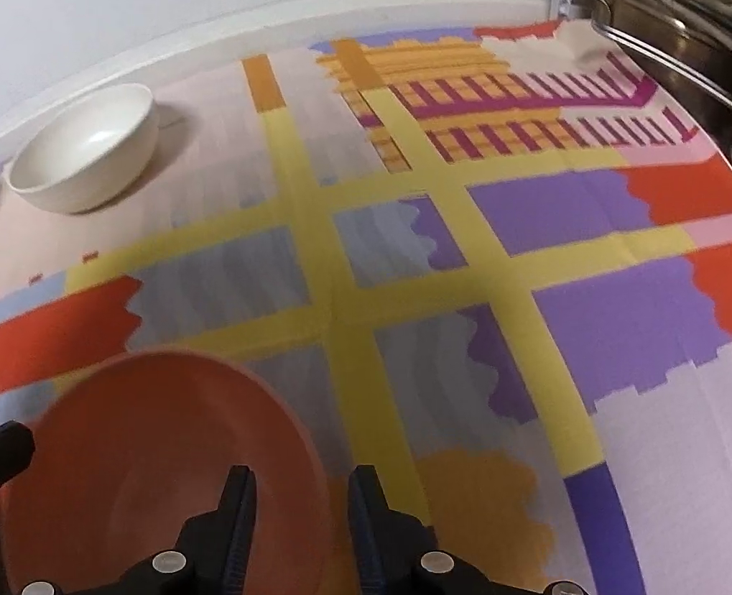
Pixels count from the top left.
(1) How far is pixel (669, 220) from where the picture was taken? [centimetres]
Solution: 25.7 cm
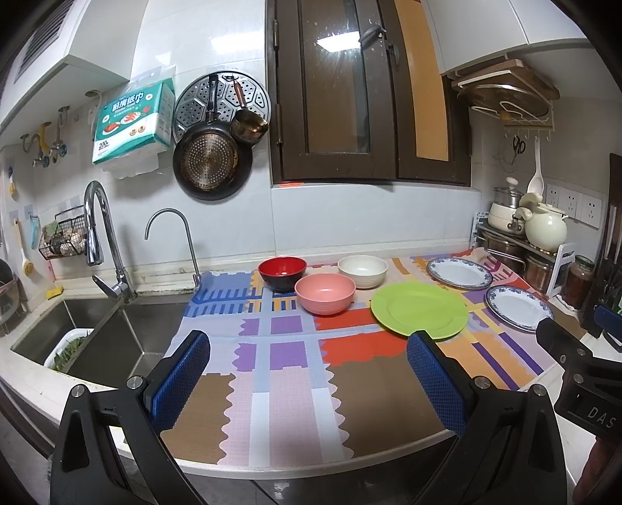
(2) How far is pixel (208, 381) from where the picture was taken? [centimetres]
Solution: 32.1 cm
